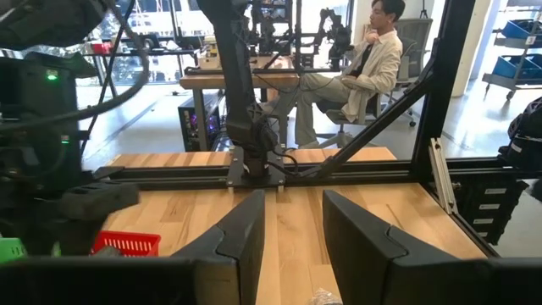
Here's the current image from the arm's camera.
Measured from the camera, is the surface at (x=522, y=216) farther than the surface at (x=325, y=120)?
no
How far does the surface at (x=300, y=97) sit from the surface at (x=102, y=36)?
roughly 3.2 metres
What's the range from the camera to the surface at (x=29, y=82)?
roughly 0.2 metres
